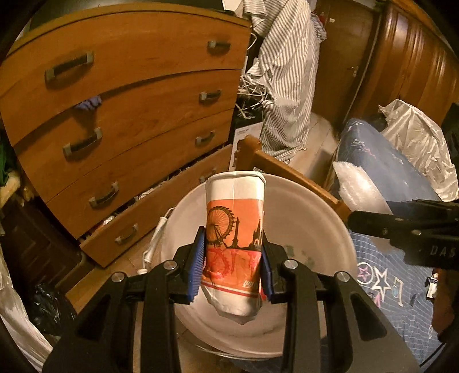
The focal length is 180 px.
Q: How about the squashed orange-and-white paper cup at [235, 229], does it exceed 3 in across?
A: no
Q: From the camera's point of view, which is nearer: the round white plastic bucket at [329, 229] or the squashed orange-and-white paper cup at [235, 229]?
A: Of the round white plastic bucket at [329, 229] and the squashed orange-and-white paper cup at [235, 229], nearest the camera position is the squashed orange-and-white paper cup.
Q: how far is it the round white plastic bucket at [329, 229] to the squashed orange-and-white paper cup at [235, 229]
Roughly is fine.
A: The distance of the round white plastic bucket at [329, 229] from the squashed orange-and-white paper cup at [235, 229] is about 7 in.
